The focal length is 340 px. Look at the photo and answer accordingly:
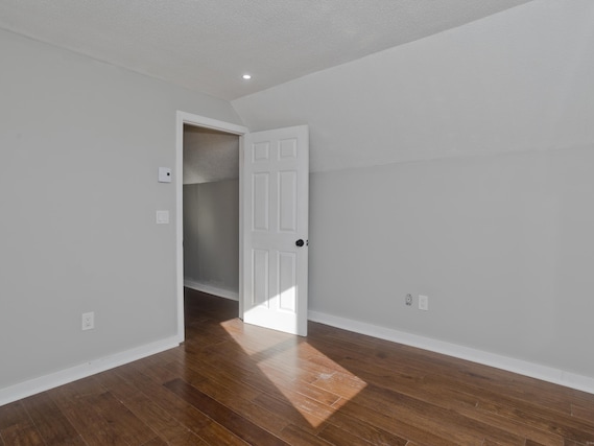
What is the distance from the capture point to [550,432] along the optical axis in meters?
1.90

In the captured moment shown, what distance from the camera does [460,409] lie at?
82.8 inches

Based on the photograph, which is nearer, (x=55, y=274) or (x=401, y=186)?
(x=55, y=274)

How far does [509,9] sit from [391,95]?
91 centimetres

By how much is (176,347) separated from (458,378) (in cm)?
227

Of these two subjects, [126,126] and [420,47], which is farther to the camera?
[126,126]

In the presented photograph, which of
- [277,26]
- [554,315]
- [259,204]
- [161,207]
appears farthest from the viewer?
[259,204]

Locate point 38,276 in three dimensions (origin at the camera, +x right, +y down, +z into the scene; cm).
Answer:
(-174, 36, 228)

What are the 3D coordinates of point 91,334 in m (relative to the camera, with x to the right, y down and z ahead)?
(-1.53, 0.83, 2.53)

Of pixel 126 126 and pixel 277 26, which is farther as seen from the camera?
pixel 126 126

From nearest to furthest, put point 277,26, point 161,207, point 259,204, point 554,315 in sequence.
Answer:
point 277,26, point 554,315, point 161,207, point 259,204

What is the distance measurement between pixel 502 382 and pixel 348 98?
242 centimetres

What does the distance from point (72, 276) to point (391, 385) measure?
2.38 meters

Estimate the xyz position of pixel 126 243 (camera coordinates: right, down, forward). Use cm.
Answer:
(-136, 17, 273)

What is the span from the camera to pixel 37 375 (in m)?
2.27

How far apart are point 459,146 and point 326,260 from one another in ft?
5.54

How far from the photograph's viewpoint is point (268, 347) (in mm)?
3016

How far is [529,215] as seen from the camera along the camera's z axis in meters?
2.57

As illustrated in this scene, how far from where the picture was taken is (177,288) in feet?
10.1

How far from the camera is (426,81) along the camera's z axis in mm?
2493

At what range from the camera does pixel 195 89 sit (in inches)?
123

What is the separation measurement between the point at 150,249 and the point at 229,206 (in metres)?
1.86

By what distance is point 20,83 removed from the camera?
2.19 metres
